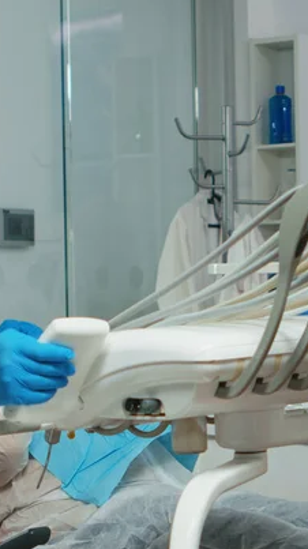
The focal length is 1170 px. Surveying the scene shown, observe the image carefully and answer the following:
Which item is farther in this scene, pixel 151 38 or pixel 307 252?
pixel 151 38

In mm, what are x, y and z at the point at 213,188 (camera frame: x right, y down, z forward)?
(244, -353, 4826)

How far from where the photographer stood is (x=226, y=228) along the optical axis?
15.5ft

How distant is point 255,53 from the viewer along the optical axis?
4.91 metres

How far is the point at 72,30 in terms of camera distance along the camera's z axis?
452cm

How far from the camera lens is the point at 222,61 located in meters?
5.04

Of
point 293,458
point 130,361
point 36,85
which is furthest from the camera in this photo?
point 36,85

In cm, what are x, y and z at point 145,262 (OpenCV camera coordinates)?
(-4, -5, 482)

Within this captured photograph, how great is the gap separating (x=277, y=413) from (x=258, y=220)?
239mm

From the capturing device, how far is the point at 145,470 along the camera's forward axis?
225cm

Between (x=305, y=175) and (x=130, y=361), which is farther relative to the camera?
(x=305, y=175)

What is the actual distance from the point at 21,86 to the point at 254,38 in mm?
1100

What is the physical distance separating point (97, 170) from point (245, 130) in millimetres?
714

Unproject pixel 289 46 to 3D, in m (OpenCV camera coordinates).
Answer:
(0.56, -0.94, 4.88)

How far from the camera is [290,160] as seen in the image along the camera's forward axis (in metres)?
4.95

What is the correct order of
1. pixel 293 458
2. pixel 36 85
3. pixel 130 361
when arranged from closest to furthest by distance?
pixel 130 361 < pixel 293 458 < pixel 36 85

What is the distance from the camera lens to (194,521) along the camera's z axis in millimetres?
1302

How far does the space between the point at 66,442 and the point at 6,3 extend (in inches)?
94.8

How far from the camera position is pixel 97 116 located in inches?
181

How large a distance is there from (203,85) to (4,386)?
12.7 feet

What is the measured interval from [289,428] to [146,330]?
0.86 ft

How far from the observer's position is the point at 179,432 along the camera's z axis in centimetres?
138
